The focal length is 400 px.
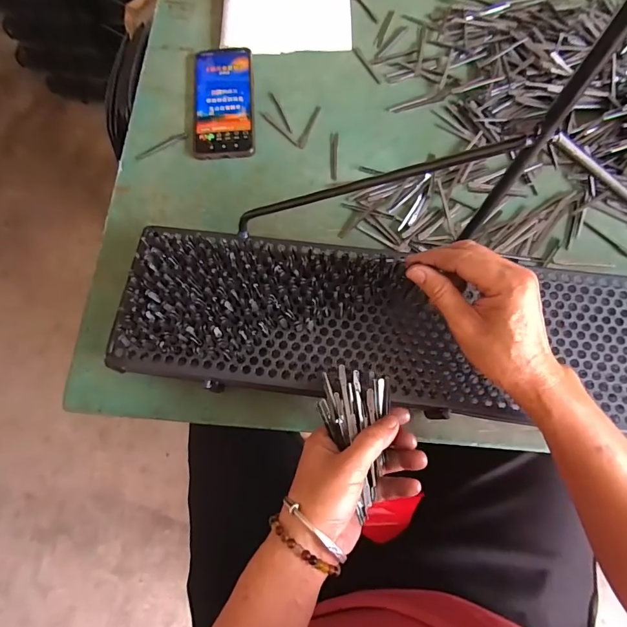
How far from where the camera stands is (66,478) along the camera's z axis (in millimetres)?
981

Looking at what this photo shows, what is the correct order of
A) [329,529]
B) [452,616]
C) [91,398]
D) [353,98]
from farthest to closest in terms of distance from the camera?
[353,98] → [91,398] → [452,616] → [329,529]

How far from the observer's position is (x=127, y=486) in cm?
96.7

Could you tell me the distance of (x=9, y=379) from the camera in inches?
40.81

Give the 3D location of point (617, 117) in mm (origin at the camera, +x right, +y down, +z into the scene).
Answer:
(364, -234, 474)

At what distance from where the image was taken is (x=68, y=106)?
1.24 m

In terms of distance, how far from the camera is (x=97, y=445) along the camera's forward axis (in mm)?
991

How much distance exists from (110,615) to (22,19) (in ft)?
5.00

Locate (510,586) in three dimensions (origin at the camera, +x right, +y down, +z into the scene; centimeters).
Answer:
(18.9, 26.2, 38.0)

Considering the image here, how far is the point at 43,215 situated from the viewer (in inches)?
46.09

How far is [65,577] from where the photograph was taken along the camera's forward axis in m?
0.94

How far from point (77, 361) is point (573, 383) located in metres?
0.46

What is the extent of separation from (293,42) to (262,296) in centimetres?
40.1

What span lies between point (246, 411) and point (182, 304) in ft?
0.43

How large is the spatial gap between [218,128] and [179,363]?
1.016ft

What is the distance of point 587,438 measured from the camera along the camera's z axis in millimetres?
264

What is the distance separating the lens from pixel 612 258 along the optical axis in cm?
44.7

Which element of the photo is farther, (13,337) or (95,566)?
(13,337)

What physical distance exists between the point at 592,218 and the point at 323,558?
46.7 centimetres

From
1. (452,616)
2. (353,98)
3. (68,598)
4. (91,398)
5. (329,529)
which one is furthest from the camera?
(68,598)

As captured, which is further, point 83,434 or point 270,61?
point 83,434

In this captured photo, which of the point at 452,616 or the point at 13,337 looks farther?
the point at 13,337

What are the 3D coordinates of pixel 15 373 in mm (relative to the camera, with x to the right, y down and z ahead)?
(-786, 159, 1045)
